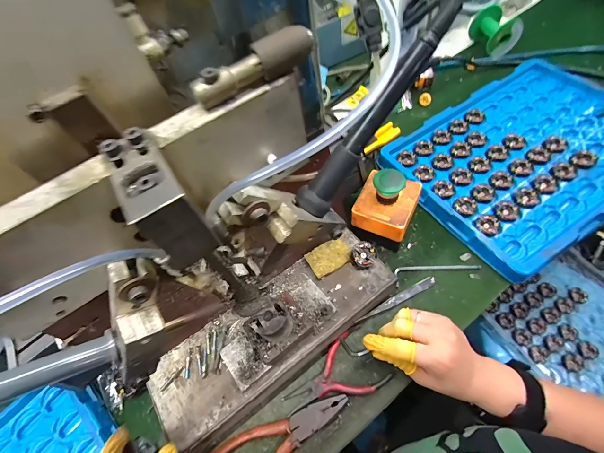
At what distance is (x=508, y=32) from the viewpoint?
1.894 ft

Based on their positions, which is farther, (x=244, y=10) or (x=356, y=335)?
(x=356, y=335)

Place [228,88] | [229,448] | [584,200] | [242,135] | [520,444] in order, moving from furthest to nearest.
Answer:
[584,200] → [229,448] → [520,444] → [242,135] → [228,88]

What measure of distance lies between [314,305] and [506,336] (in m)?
0.49

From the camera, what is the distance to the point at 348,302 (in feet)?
1.14

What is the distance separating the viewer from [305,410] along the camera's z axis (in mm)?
331

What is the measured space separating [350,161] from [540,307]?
675 mm

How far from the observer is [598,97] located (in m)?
0.50

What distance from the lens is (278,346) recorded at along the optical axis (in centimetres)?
30.5

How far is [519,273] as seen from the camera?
36.6 cm

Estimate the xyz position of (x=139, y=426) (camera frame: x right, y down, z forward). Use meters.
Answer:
(-0.197, 0.243, 0.368)

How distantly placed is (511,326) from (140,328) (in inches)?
27.48

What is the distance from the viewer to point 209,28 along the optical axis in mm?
167

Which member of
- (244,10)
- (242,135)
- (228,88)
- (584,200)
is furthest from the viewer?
(584,200)

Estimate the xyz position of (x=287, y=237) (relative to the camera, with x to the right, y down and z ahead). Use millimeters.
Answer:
(-8, 6, 179)

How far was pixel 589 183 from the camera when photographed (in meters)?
0.42

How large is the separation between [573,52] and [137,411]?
0.96 m

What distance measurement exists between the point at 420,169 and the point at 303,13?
0.34 meters

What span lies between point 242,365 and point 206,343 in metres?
0.06

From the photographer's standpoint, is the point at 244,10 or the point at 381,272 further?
the point at 381,272

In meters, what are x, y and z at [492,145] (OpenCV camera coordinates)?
(0.300, -0.128, 0.471)

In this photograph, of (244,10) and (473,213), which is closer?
(244,10)

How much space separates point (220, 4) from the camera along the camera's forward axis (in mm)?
162
